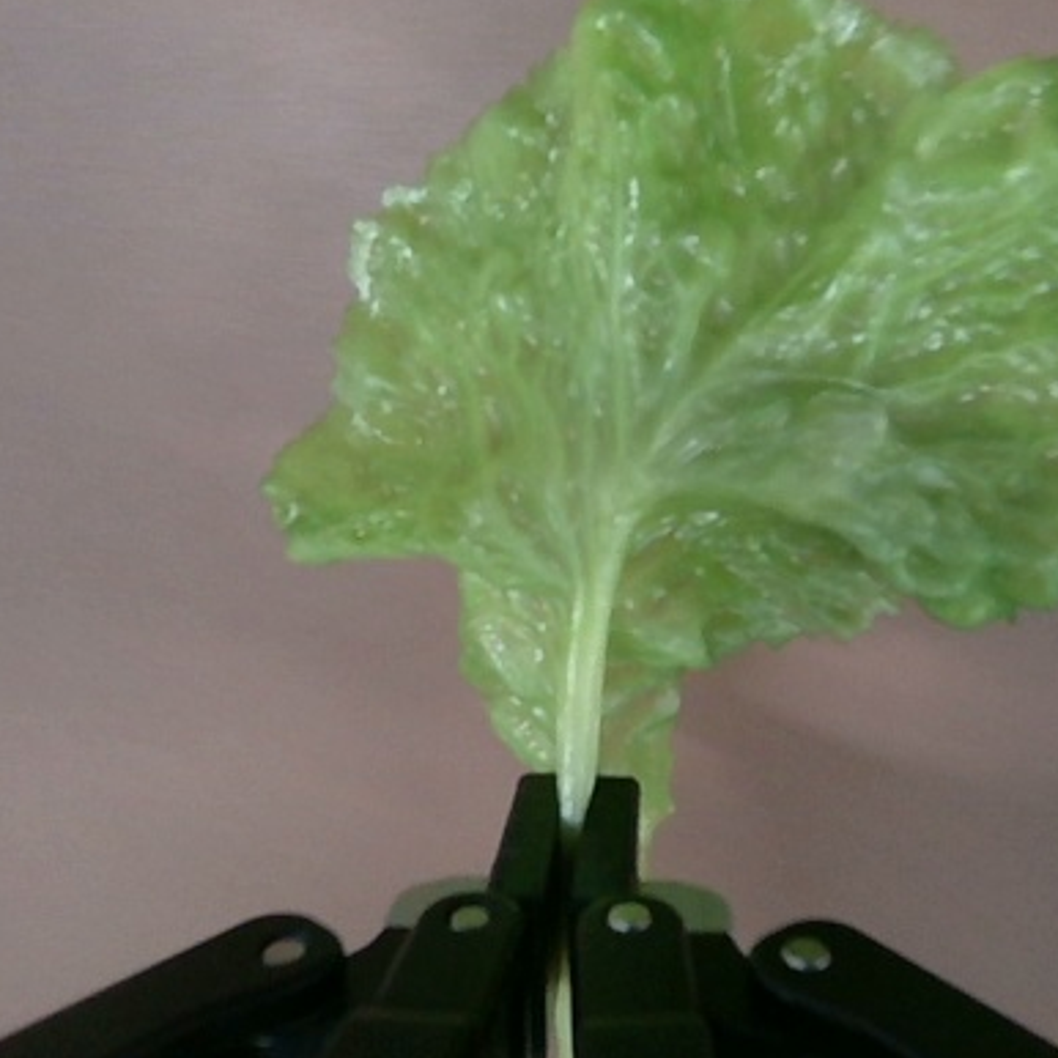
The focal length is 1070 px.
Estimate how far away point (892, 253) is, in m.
0.141
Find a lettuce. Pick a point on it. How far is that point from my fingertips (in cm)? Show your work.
Where the fingertips would meet: at (575, 879), depth ≈ 16.4 cm
Lettuce: at (716, 371), depth ≈ 14.4 cm
Ahead = object depth − fingertip depth = 14.4 − 16.4 = -2.0 cm
Right of the fingertips ≈ 2.0 cm
Down from the fingertips ≈ -7.7 cm
Straight-line distance = √(ahead² + right² + down²) = √((-2.0)² + 2.0² + (-7.7)²) = 8.2 cm
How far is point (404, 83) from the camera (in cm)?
20.9
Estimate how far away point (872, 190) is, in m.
0.142
